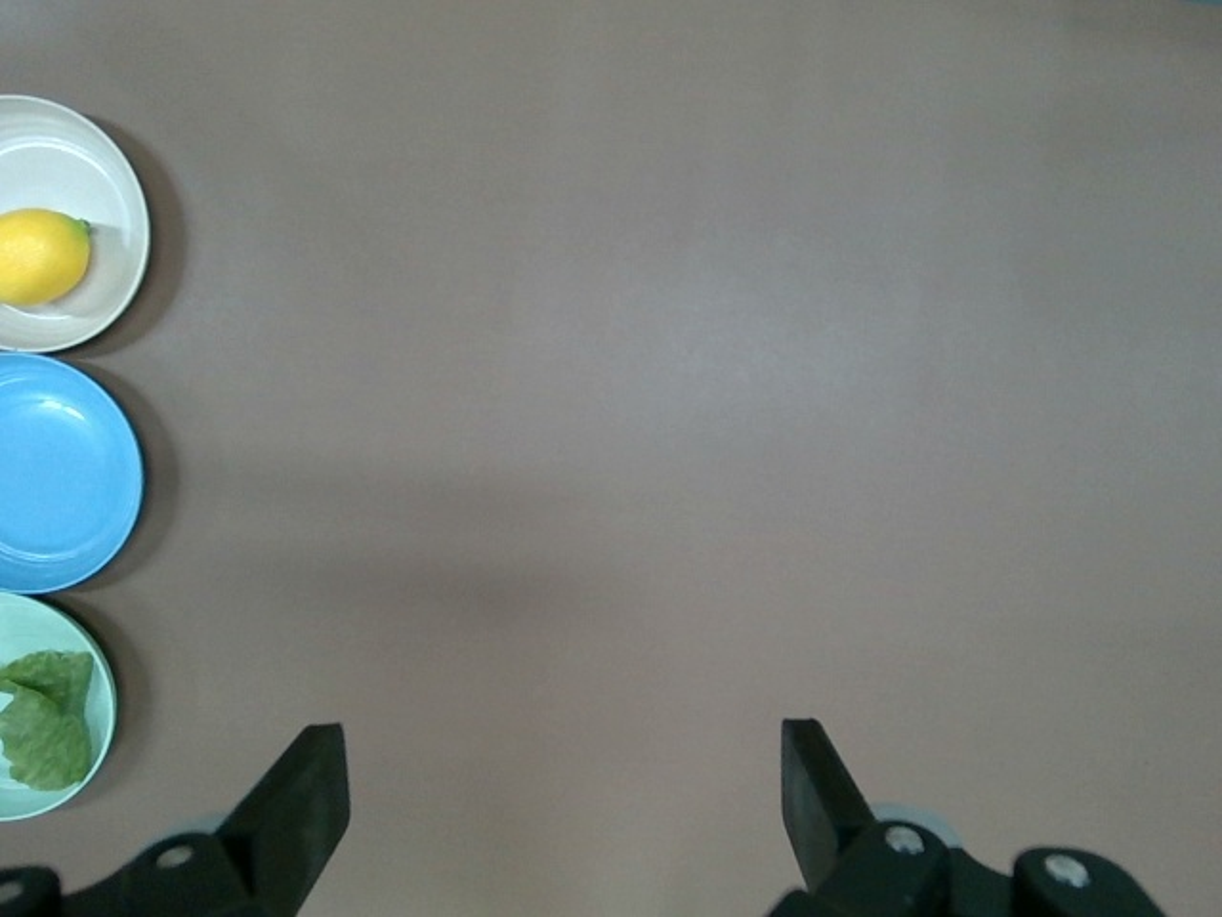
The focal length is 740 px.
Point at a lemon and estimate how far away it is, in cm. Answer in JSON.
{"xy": [39, 256], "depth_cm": 55.4}
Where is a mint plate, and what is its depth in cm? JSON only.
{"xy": [102, 671], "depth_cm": 61.0}
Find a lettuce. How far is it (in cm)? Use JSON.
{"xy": [44, 717], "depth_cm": 58.9}
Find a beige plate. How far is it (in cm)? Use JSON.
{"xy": [113, 182], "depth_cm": 58.3}
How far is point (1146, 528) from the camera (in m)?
0.626
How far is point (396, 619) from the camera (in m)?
0.628
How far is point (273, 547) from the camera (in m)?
0.623
